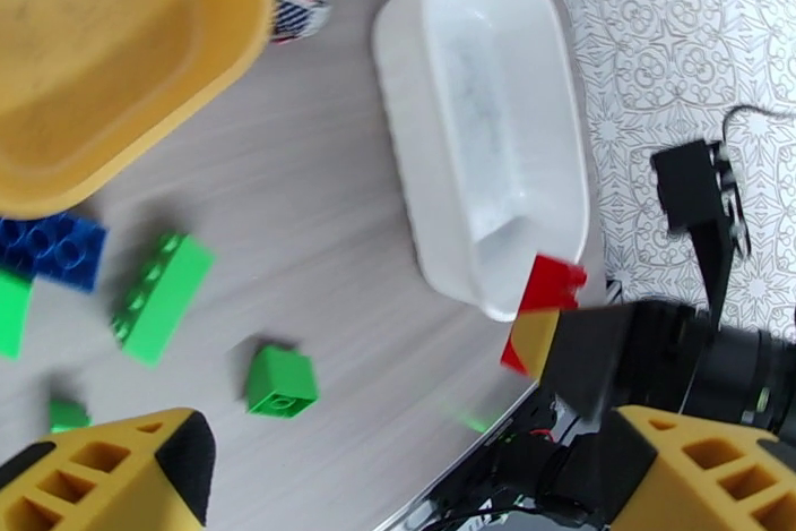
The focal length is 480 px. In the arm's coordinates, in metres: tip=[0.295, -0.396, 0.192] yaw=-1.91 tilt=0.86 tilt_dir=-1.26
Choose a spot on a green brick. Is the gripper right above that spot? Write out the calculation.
Green brick: pixel (156, 303)
Where the gripper would land: (173, 327)
Offset right in the picture ≈ -0.008 m
Offset up in the picture ≈ 0.011 m
Picture right, in the arm's axes = (cos(yaw), sin(yaw)) = (cos(-1.91), sin(-1.91)) = (-0.333, -0.943)
Picture up, in the arm's axes = (-sin(yaw), cos(yaw)) = (0.943, -0.333)
Move = offset right × picture right + offset up × picture up = -0.008 × (-0.333, -0.943) + 0.011 × (0.943, -0.333) = (0.013, 0.004) m
Goal = tip + move = (0.295, -0.396) + (0.013, 0.004) = (0.308, -0.392) m
Distance to move = √(0.013² + 0.004²) = 0.014 m
Lined up (within 0.02 m)? 0.014 < 0.02, so yes
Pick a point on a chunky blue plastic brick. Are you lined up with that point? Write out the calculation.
Chunky blue plastic brick: pixel (59, 246)
Where the gripper would land: (173, 327)
Offset right in the picture ≈ -0.052 m
Offset up in the picture ≈ 0.037 m
Picture right, in the arm's axes = (cos(yaw), sin(yaw)) = (cos(-1.91), sin(-1.91)) = (-0.333, -0.943)
Picture up, in the arm's axes = (-sin(yaw), cos(yaw)) = (0.943, -0.333)
Move = offset right × picture right + offset up × picture up = -0.052 × (-0.333, -0.943) + 0.037 × (0.943, -0.333) = (0.052, 0.037) m
Goal = tip + move = (0.295, -0.396) + (0.052, 0.037) = (0.347, -0.359) m
Distance to move = √(0.052² + 0.037²) = 0.064 m
Lined up (within 0.02 m)? 0.064 ≥ 0.02, so no
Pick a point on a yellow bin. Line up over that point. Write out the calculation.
Yellow bin: pixel (91, 11)
Where the gripper would land: (173, 327)
Offset right in the picture ≈ -0.047 m
Offset up in the picture ≈ 0.151 m
Picture right, in the arm's axes = (cos(yaw), sin(yaw)) = (cos(-1.91), sin(-1.91)) = (-0.333, -0.943)
Picture up, in the arm's axes = (-sin(yaw), cos(yaw)) = (0.943, -0.333)
Move = offset right × picture right + offset up × picture up = -0.047 × (-0.333, -0.943) + 0.151 × (0.943, -0.333) = (0.158, -0.006) m
Goal = tip + move = (0.295, -0.396) + (0.158, -0.006) = (0.453, -0.402) m
Distance to move = √(0.158² + (-0.006)²) = 0.158 m
Lined up before moving (within 0.02 m)? 0.158 ≥ 0.02, so no
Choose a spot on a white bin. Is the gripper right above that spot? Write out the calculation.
White bin: pixel (470, 50)
Where the gripper would land: (173, 327)
Offset right in the picture ≈ 0.243 m
Offset up in the picture ≈ 0.190 m
Picture right, in the arm's axes = (cos(yaw), sin(yaw)) = (cos(-1.91), sin(-1.91)) = (-0.333, -0.943)
Picture up, in the arm's axes = (-sin(yaw), cos(yaw)) = (0.943, -0.333)
Move = offset right × picture right + offset up × picture up = 0.243 × (-0.333, -0.943) + 0.190 × (0.943, -0.333) = (0.098, -0.292) m
Goal = tip + move = (0.295, -0.396) + (0.098, -0.292) = (0.393, -0.688) m
Distance to move = √(0.098² + (-0.292)²) = 0.308 m
Lined up (within 0.02 m)? 0.308 ≥ 0.02, so no
